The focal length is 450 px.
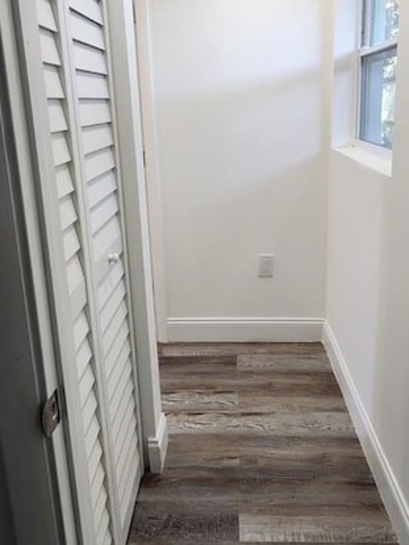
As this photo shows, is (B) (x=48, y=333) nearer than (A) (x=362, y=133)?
Yes

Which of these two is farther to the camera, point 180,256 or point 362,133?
point 180,256

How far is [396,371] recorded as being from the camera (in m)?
1.54

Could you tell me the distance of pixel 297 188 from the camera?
2486mm

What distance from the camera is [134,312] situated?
1.73 meters

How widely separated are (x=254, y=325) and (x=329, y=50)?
1.63 meters

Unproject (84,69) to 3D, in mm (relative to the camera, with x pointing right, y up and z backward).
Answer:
(-318, 553, -1184)

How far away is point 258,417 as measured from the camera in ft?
7.18

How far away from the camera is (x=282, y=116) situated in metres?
2.34

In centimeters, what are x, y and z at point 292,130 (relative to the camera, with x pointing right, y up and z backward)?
(49, 79, -237)

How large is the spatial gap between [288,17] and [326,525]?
222 centimetres

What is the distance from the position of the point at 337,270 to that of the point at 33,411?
76.2 inches

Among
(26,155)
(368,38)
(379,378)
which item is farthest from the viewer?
(368,38)

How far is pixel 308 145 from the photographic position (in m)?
2.39

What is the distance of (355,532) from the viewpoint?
1.63 metres

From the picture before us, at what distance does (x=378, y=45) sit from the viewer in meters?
1.81

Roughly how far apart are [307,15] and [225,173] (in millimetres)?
937

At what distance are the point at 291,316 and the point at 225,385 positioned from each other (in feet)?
2.00

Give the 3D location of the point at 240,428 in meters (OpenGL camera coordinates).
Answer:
(0.17, -0.66, -2.13)

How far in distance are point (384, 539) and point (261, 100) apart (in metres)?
1.96

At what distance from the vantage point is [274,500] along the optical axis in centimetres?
177

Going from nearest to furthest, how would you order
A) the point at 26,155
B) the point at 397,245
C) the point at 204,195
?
1. the point at 26,155
2. the point at 397,245
3. the point at 204,195

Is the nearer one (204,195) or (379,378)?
(379,378)
